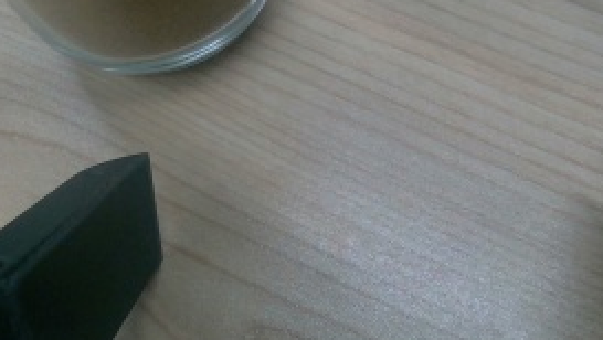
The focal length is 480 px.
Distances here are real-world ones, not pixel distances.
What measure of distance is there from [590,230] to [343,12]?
0.202 feet

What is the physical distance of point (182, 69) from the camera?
95 millimetres

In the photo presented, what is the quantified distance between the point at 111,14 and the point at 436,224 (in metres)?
0.060

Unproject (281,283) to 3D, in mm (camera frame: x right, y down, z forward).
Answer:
(-3, 18, 77)

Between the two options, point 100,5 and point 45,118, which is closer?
point 100,5

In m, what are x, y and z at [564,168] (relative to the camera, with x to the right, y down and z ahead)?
(0.045, 0.000, 0.079)

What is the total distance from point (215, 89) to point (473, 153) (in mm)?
49

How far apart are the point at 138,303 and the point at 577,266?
69mm

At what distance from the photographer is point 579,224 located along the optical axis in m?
0.075

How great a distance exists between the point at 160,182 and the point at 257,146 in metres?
0.018

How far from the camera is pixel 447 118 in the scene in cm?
8.5

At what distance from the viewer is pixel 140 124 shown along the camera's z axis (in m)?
0.091

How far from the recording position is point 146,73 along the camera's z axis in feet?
0.290

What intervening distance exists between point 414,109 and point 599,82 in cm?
3.6

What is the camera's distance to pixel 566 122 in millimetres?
83

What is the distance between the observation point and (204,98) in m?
0.092

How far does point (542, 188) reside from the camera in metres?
0.078

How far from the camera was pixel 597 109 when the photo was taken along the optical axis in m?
0.083

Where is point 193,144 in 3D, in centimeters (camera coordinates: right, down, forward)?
(-1.9, -0.5, 8.8)
